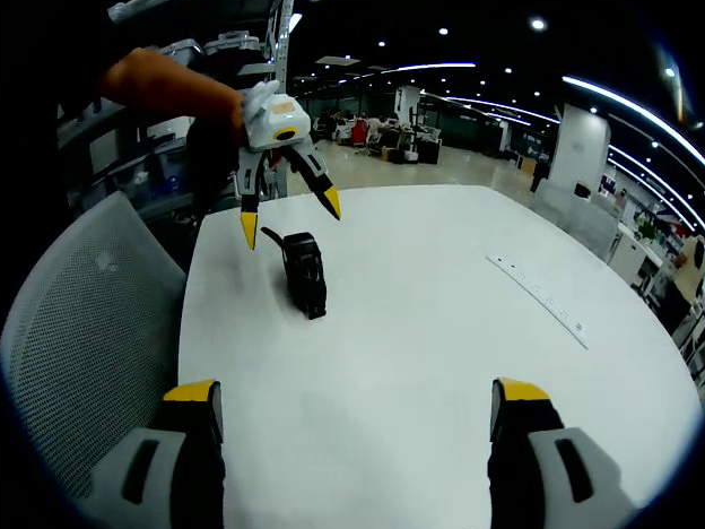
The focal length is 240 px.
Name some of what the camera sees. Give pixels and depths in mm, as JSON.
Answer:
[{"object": "tape measure", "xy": [305, 269], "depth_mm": 293}]

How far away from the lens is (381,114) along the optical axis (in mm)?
5497

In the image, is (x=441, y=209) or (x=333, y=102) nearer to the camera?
(x=441, y=209)

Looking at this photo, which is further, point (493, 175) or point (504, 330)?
point (493, 175)

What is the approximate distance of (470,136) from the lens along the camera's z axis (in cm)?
522.0

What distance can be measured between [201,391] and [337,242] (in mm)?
402

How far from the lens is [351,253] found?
17.23 inches

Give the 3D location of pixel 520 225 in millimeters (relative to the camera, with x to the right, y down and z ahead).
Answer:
(550, -133, 639)

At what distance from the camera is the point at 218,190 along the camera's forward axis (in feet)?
3.150

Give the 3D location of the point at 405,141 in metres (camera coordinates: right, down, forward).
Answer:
(1.115, -2.654, 4.592)

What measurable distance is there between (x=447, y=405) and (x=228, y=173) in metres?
1.141

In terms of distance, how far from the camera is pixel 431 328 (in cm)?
30.2

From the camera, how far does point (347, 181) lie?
3.341 metres

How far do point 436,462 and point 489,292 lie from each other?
11.73 inches

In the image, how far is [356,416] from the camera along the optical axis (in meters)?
0.204

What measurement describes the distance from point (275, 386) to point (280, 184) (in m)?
1.033

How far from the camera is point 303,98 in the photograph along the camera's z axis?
5.370 m

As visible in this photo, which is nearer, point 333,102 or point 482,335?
point 482,335
